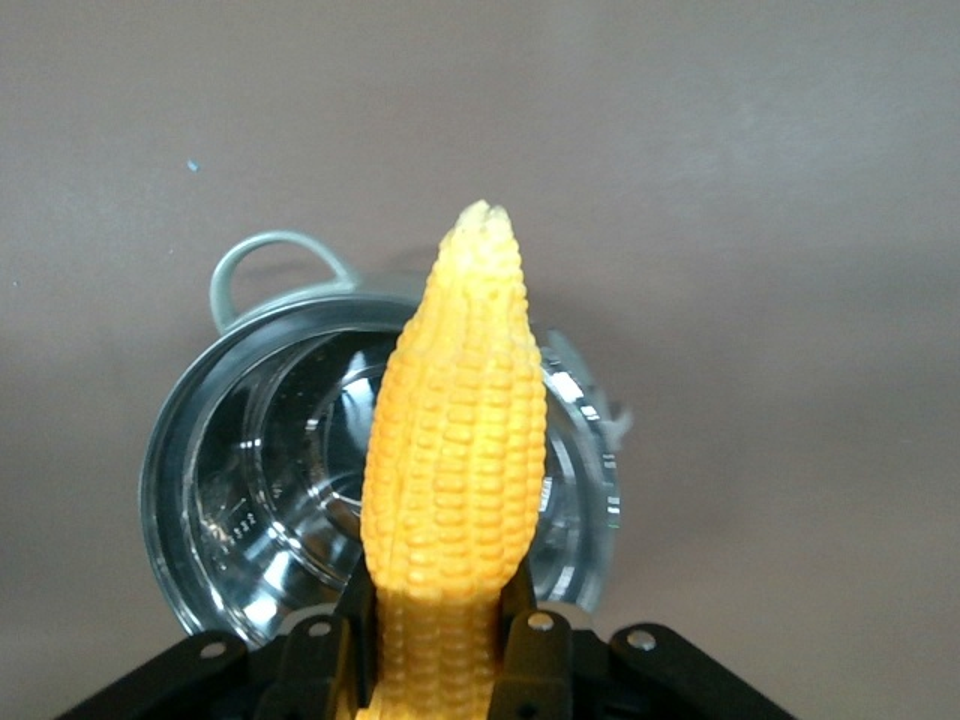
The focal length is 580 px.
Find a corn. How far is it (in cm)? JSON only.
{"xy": [455, 456], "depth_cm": 12.7}
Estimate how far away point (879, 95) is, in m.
0.353
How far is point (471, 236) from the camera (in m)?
0.139
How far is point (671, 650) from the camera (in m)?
0.105
